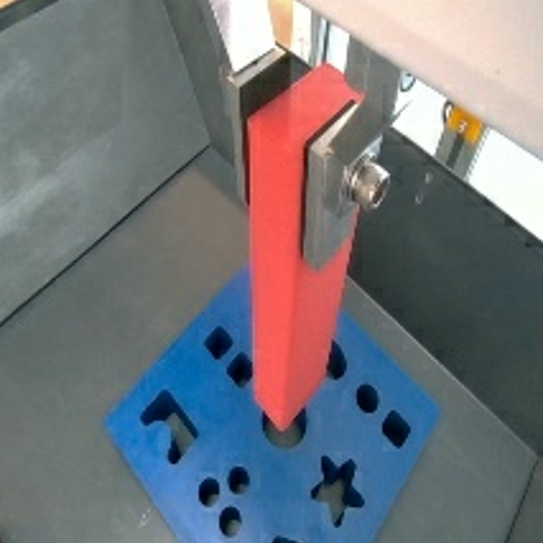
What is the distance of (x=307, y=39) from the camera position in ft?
1.596

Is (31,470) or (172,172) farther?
(172,172)

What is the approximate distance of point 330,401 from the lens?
379mm

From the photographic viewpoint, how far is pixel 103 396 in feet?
1.400

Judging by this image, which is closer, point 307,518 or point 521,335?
point 307,518

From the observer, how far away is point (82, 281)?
0.490 meters

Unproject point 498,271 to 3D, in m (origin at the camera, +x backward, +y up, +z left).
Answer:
(-0.379, 0.000, -0.218)

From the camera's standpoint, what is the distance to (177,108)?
22.28 inches

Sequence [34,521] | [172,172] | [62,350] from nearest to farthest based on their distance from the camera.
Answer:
[34,521], [62,350], [172,172]

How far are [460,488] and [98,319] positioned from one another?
420 millimetres

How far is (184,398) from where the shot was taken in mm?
376

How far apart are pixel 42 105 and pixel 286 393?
1.434 feet

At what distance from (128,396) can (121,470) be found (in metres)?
0.066

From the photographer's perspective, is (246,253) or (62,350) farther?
(246,253)

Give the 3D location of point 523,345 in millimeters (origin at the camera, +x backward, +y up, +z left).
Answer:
(-384, -54, -247)

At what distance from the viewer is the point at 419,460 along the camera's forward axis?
40.6cm

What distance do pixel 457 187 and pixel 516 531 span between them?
0.833ft

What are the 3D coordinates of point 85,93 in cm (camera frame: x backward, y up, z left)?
(-50.3, 16.8, 23.4)

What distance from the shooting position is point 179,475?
0.346 m

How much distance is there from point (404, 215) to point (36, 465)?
426 mm

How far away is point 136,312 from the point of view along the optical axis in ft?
1.551

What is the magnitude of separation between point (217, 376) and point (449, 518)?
0.825 feet

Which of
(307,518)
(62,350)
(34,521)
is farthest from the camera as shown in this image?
(62,350)
